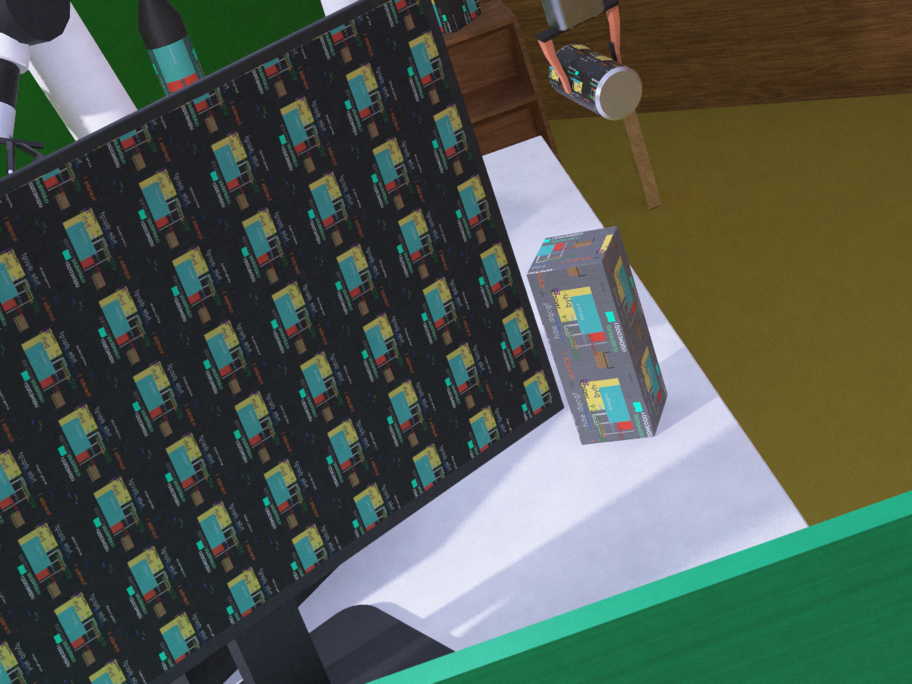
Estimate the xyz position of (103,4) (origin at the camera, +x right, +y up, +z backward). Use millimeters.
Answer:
(-923, 883, -4172)

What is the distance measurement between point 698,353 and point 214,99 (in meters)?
2.067

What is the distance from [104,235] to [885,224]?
2500 millimetres

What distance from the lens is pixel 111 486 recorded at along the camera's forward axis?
1.094 meters

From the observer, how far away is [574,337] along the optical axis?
1417mm

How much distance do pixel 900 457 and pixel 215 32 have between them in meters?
2.611

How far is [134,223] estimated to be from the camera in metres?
1.070

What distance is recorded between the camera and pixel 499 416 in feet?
4.227

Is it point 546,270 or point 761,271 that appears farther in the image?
point 761,271

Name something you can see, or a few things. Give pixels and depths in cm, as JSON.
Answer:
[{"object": "can", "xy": [598, 82], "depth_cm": 188.9}]

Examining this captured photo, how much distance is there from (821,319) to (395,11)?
2004mm

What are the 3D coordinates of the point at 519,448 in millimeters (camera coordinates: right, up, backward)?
(60, -100, -1506)

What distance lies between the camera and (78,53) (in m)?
1.829

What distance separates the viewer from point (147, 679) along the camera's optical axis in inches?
44.78

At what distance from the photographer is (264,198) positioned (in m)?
1.126

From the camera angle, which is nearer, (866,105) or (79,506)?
(79,506)

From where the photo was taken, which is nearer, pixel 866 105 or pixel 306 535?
pixel 306 535

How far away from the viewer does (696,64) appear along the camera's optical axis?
417.8 centimetres
